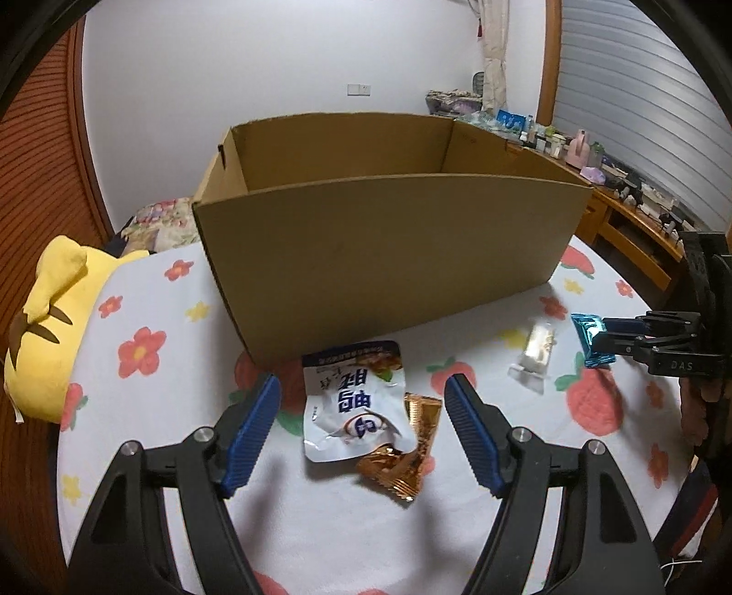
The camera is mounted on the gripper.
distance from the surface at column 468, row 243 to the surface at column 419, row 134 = 9.9 inches
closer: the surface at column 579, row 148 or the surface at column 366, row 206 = the surface at column 366, row 206
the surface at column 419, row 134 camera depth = 12.9 inches
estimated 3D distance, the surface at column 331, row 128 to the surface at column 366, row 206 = 9.5 inches
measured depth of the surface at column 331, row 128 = 11.4 inches
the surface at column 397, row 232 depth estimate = 5.5 inches
